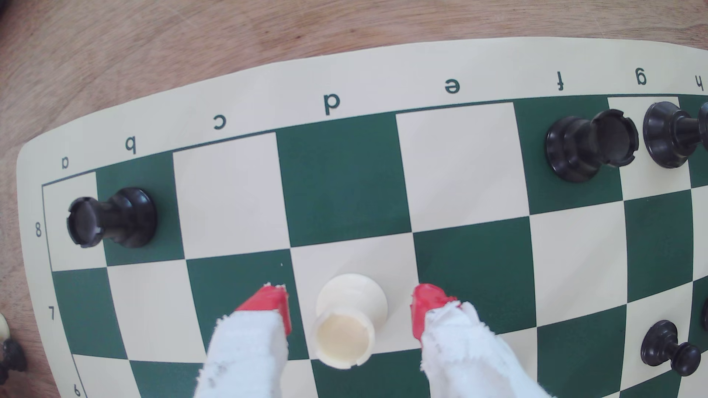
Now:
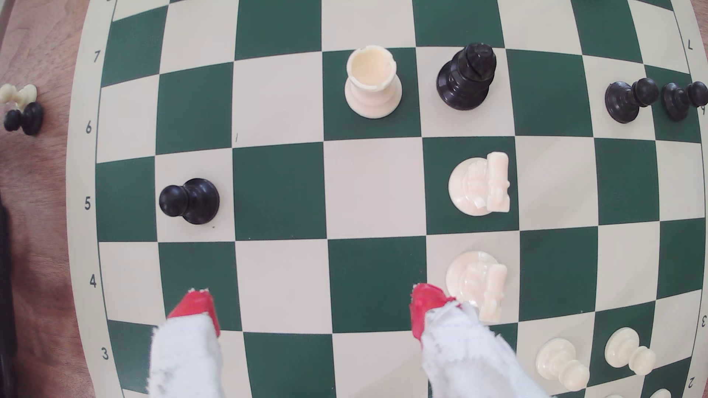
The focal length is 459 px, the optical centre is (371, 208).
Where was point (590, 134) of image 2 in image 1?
[616, 391]
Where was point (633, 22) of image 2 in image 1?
[693, 227]
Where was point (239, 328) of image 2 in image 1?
out of view
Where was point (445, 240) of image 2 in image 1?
out of view
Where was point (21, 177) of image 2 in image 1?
out of view
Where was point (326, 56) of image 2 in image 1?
[316, 367]
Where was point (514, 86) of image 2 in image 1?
[541, 371]
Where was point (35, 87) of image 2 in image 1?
[4, 319]
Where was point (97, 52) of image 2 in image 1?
[51, 309]
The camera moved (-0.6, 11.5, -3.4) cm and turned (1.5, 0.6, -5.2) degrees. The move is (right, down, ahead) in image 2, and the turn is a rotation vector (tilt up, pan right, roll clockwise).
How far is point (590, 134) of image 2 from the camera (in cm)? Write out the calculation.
Match in image 1: (616, 391)
Lens distortion: too large to triangulate
Estimated depth ≈ 17.1 cm
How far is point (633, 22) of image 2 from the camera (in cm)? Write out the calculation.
Match in image 1: (693, 227)
Lens distortion: too large to triangulate
Estimated depth ≈ 16.9 cm
